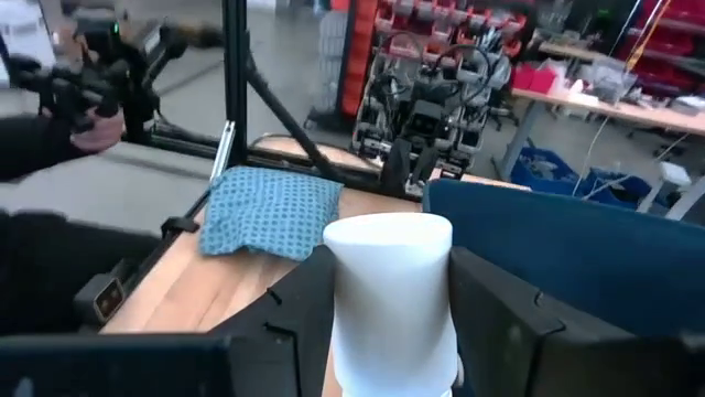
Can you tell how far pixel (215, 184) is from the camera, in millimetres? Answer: 677 mm
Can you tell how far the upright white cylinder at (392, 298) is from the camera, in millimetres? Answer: 95 mm
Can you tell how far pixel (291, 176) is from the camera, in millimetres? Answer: 713 mm
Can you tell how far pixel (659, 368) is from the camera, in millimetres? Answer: 39 mm
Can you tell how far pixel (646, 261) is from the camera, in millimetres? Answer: 423 mm
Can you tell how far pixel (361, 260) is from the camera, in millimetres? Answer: 95 mm
